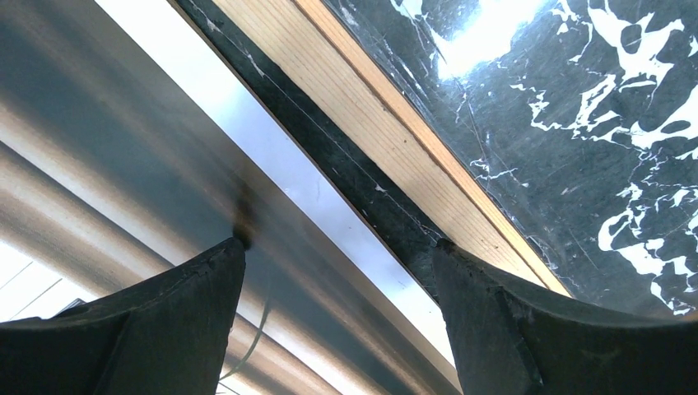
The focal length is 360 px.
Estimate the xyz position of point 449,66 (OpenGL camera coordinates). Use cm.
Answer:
(3.6, 4.5, -11.9)

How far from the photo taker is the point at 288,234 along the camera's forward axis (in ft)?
0.49

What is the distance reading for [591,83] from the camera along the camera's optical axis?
0.12 meters

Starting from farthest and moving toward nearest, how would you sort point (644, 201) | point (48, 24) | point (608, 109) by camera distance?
point (644, 201) > point (608, 109) > point (48, 24)

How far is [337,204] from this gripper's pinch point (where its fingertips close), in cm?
1.8

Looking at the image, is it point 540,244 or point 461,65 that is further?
point 540,244

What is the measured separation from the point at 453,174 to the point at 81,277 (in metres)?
0.17

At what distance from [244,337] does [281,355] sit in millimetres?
24

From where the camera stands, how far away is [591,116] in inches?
5.09

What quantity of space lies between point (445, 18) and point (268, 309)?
14.4 cm

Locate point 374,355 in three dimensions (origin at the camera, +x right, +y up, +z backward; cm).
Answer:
(1.8, -8.5, -19.5)

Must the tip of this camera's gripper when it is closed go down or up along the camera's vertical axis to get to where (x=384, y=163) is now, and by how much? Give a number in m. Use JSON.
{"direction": "up", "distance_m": 0.032}

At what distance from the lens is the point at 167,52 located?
0.11 metres

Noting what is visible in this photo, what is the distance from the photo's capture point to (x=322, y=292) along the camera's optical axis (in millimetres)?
169

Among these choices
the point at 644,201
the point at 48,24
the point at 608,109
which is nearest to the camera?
the point at 48,24

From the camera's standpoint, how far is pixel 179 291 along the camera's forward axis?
90mm

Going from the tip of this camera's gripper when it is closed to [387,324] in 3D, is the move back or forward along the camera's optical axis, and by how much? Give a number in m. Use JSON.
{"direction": "forward", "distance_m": 0.033}

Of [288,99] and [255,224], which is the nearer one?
[288,99]

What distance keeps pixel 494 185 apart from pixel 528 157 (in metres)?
0.02

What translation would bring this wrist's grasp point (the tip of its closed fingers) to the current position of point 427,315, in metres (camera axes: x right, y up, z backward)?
(0.046, -0.040, -0.030)

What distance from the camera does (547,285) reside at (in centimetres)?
17.4

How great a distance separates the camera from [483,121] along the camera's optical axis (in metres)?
0.13

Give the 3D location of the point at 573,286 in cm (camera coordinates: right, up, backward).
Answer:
(11.5, -4.3, -17.5)

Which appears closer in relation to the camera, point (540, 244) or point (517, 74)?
point (517, 74)

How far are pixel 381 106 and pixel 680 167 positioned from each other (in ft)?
0.41

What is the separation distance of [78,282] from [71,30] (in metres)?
0.11

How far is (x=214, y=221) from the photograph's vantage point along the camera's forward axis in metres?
0.15
